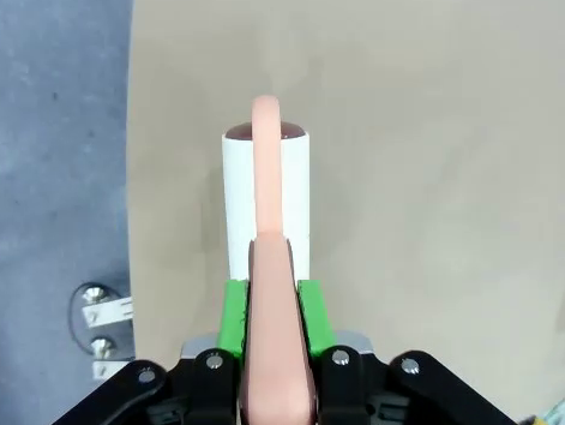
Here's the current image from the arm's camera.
(1) Pick the nearer of pixel [536, 169] and pixel [176, 184].
[1] pixel [176, 184]
[2] pixel [536, 169]
Solution: 1
(2) Give me the range from the camera to pixel [445, 168].
[1] 728 millimeters
[2] 492 millimeters
[3] 332 millimeters
[4] 1078 millimeters
Solution: 3
(3) Which one is more in the foreground, pixel [96, 69] or pixel [540, 347]?
[1] pixel [540, 347]
[2] pixel [96, 69]
Solution: 1
(4) Compute the depth of pixel [526, 317] in camera coordinates.
[1] 238 millimeters
[2] 134 millimeters
[3] 425 millimeters
[4] 759 millimeters
Solution: 3
(5) Could you work out the distance between pixel [536, 169] and pixel [526, 317]?
[1] 169 millimeters
[2] 53 millimeters
[3] 115 millimeters
[4] 78 millimeters
Solution: 1
(6) At what distance from the camera does pixel [414, 75] appear?
[1] 528 millimeters
[2] 99 millimeters
[3] 302 millimeters
[4] 173 millimeters
Solution: 3
